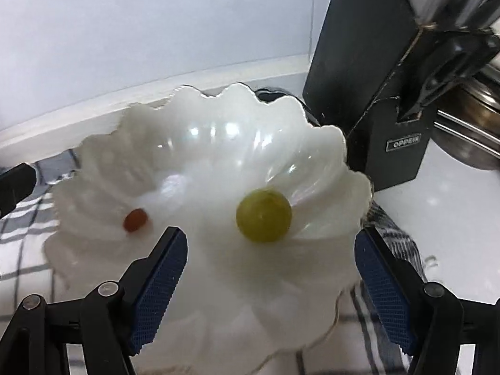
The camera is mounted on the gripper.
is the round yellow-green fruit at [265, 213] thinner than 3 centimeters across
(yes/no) no
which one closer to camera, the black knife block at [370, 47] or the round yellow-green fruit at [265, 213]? the black knife block
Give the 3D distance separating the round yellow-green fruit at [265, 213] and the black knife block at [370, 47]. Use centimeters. approx. 15.5 centimeters
